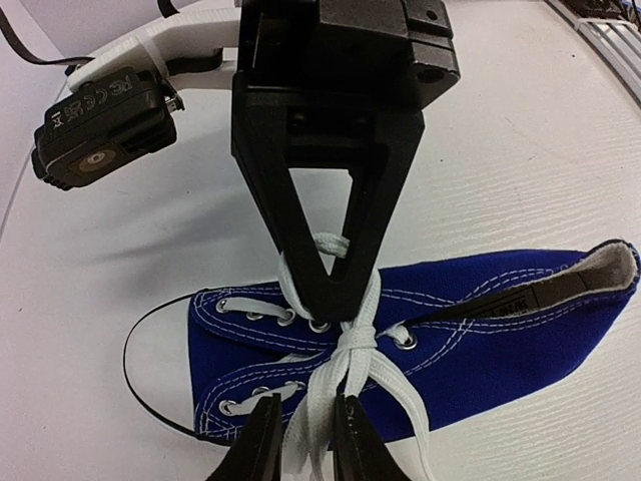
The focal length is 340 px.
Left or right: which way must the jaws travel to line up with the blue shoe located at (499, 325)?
Right.
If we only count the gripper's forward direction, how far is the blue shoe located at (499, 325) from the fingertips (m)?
0.033 meters.
